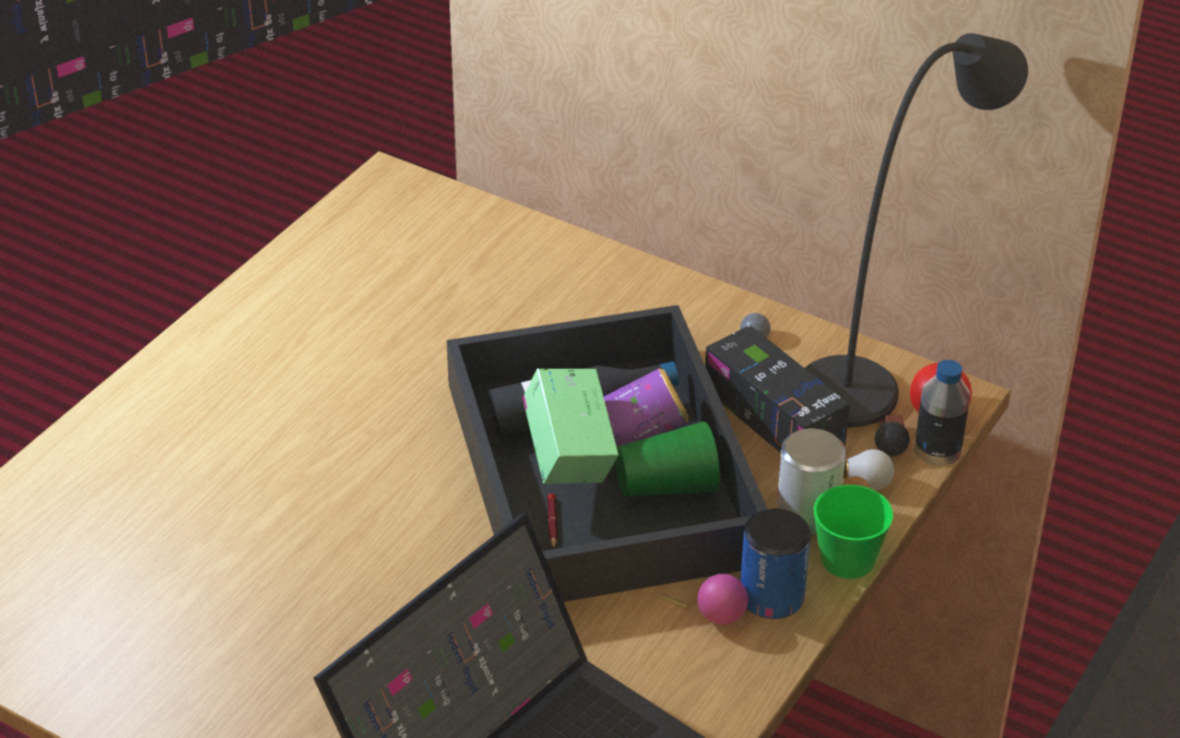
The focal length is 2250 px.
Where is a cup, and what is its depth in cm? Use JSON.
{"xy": [669, 463], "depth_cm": 264.3}
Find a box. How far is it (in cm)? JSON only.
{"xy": [570, 425], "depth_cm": 261.7}
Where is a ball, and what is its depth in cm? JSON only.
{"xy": [723, 599], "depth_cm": 250.8}
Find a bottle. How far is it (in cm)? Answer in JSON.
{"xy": [942, 416], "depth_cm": 269.4}
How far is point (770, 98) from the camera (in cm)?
306.7
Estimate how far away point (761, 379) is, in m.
2.76
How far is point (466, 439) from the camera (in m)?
2.76
